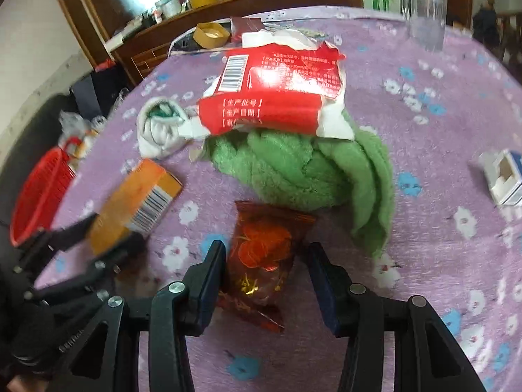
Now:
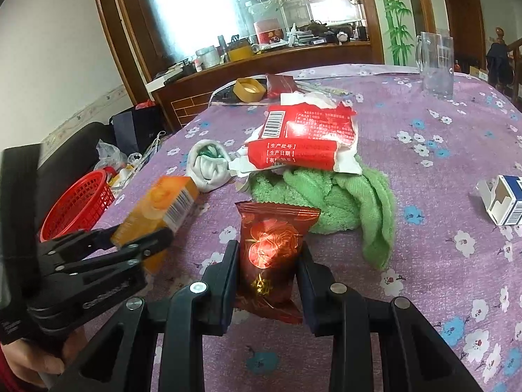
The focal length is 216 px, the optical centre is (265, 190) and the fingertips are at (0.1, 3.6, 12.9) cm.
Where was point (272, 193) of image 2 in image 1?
[235, 160]
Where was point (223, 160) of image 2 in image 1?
[178, 119]
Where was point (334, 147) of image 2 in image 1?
[318, 103]
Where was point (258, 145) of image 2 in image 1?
[212, 102]
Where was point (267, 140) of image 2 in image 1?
[223, 95]
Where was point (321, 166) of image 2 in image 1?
[299, 129]
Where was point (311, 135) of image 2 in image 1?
[283, 85]
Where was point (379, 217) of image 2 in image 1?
[376, 196]
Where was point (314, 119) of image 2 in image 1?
[286, 63]
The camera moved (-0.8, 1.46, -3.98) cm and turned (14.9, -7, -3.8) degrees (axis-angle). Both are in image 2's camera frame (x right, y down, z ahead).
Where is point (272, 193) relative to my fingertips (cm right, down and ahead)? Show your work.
Match in image 1: (235, 160)
Lens distortion: small
With the camera's turn undone = (235, 160) rotated by (-14.9, 7, 3.8) degrees = (262, 216)
Parallax in y = 216 − 193 = 23 px
Pixels from centre = 216 − 190 = 26 px
Depth = (focal length × move down − pixels from centre × move ahead) ÷ parallax = (216 × 1.46 − 26 × (-3.98)) ÷ 23 = (315.36 − (-103.48)) ÷ 23 = 418.84 ÷ 23 = 18.2 cm
Right of the camera = (x − centre x) × depth ÷ focal length = (272 − 265) × 18.2 ÷ 216 = 0.6 cm
Down from the camera = (y − centre y) × depth ÷ focal length = (193 − 190) × 18.2 ÷ 216 = 0.3 cm
Offset = (right, down, depth) − fingertips = (0.6, 0.3, 18.2) − (0.1, 3.6, 12.9) = (0.5, -3.3, 5.3) cm
Would the fingertips close on that exact spot? no
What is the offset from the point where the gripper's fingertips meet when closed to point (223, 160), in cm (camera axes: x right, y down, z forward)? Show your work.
Match in image 1: (178, 119)
Lens distortion: too large to triangulate
Depth ≈ 26.0 cm
Right of the camera = (x − centre x) × depth ÷ focal length = (223 − 265) × 26.0 ÷ 216 = -5.1 cm
Down from the camera = (y − centre y) × depth ÷ focal length = (160 − 190) × 26.0 ÷ 216 = -3.6 cm
Offset = (right, down, depth) − fingertips = (-5.1, -3.6, 26.0) − (0.1, 3.6, 12.9) = (-5.2, -7.2, 13.1) cm
Would the fingertips close on that exact spot? no
